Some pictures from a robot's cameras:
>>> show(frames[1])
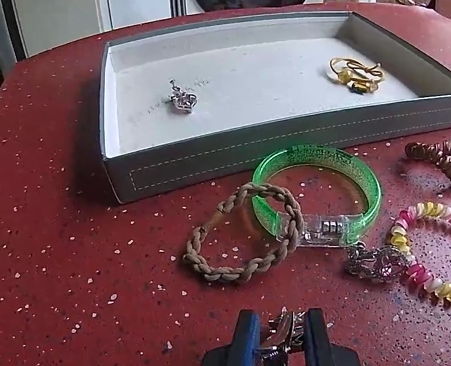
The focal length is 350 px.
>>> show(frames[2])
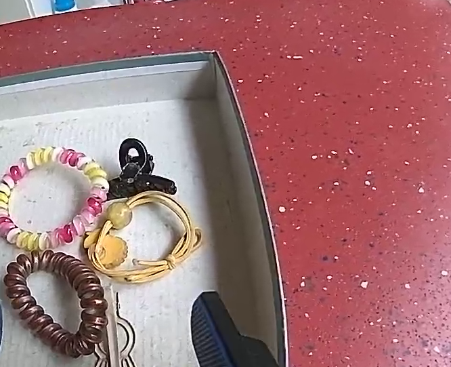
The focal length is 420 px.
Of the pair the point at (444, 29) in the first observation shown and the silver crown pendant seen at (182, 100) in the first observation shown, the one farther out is the point at (444, 29) in the first observation shown.
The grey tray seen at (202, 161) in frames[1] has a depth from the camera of 8.1 in.
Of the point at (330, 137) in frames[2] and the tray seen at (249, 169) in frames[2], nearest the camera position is the tray seen at (249, 169) in frames[2].
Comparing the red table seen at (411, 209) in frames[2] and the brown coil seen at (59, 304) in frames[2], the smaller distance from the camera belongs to the brown coil.
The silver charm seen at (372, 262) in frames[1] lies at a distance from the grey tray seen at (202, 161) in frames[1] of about 4.3 in.
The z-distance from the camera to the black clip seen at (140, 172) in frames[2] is 8.3 in.
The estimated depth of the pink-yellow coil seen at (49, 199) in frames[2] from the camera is 8.5 in.
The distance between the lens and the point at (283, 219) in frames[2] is 8.7 in.
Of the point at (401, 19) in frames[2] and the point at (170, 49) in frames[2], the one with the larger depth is the point at (401, 19) in frames[2].
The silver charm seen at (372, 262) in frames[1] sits 6.3 in from the camera.
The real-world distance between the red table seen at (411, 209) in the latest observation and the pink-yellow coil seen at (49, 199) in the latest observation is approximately 8.2 in.
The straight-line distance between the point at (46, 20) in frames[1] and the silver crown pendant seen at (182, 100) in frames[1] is 35.9 in.
